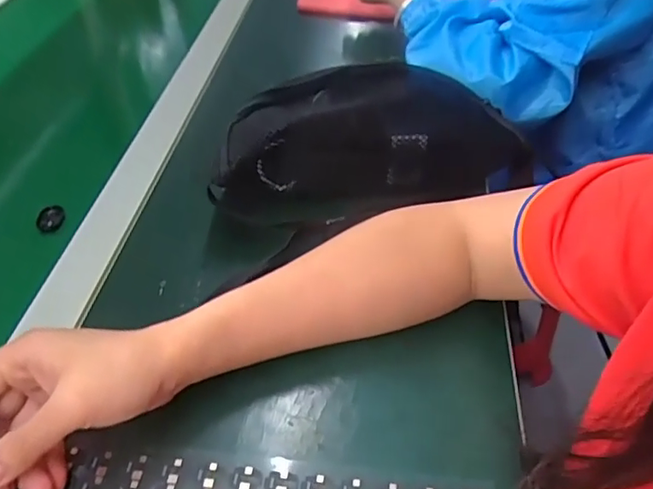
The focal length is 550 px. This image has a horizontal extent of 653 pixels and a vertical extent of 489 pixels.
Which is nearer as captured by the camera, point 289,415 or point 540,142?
point 289,415

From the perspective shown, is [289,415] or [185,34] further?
[185,34]

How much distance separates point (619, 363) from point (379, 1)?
640mm

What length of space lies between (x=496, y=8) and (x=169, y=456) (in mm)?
543

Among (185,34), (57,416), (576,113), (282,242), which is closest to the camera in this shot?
(57,416)

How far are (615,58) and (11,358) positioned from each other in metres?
0.660

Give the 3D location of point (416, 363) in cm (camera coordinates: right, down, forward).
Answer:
(6.1, 8.1, 37.6)

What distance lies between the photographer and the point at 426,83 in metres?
0.503

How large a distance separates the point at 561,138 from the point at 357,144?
14.91 inches

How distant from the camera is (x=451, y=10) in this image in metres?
0.613

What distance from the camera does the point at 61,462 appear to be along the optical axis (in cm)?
31.0

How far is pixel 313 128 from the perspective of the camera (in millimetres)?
450

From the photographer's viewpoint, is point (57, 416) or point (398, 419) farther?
point (398, 419)

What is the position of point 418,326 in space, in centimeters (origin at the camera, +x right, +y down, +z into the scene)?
(6.5, 5.7, 39.0)

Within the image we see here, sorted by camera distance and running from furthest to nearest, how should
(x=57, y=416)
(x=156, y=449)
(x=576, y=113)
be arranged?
(x=576, y=113) → (x=156, y=449) → (x=57, y=416)

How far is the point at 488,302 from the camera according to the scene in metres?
0.393

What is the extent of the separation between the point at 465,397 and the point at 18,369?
263mm

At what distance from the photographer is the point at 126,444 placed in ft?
1.086

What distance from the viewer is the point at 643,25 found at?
0.604m

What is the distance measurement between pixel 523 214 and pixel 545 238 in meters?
0.028

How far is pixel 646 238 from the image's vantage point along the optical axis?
252mm

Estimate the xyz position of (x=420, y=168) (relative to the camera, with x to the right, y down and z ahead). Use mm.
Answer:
(81, -65, 477)

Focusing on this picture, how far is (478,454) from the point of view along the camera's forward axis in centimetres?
32.9
